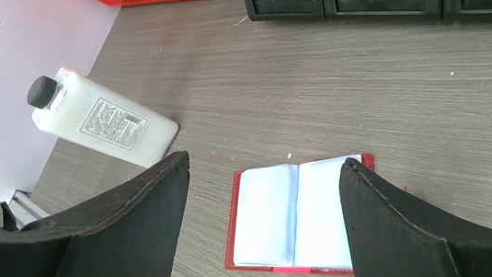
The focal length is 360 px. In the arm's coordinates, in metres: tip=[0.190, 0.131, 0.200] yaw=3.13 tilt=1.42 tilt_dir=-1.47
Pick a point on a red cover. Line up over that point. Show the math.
Red cover: at (262, 269)
Spot straight below the gripper: (404, 236)
Error right in the image ≈ -0.138 m
Error up in the image ≈ -0.016 m
Image right, in the arm's axes = (cos(yaw), sin(yaw)) = (cos(3.13), sin(3.13)) = (-1.000, 0.012)
Image up, in the arm's axes = (-sin(yaw), cos(yaw)) = (-0.012, -1.000)
Move = error right × image right + error up × image up = -0.138 × (-1.000, 0.012) + (-0.016) × (-0.012, -1.000) = (0.138, 0.014) m
Target = tip + move = (0.190, 0.131) + (0.138, 0.014) = (0.328, 0.145) m
Distance to move = √(0.138² + 0.014²) = 0.139 m
Lined up to begin with (within 0.02 m)? 0.139 ≥ 0.02, so no
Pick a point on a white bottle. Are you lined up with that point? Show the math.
White bottle: at (76, 109)
Spot straight below the gripper: (404, 236)
Error right in the image ≈ -0.295 m
Error up in the image ≈ 0.147 m
Image right, in the arm's axes = (cos(yaw), sin(yaw)) = (cos(3.13), sin(3.13)) = (-1.000, 0.012)
Image up, in the arm's axes = (-sin(yaw), cos(yaw)) = (-0.012, -1.000)
Move = error right × image right + error up × image up = -0.295 × (-1.000, 0.012) + 0.147 × (-0.012, -1.000) = (0.293, -0.151) m
Target = tip + move = (0.190, 0.131) + (0.293, -0.151) = (0.483, -0.020) m
Distance to move = √(0.293² + (-0.151)²) = 0.330 m
Lined up (within 0.02 m)? 0.330 ≥ 0.02, so no
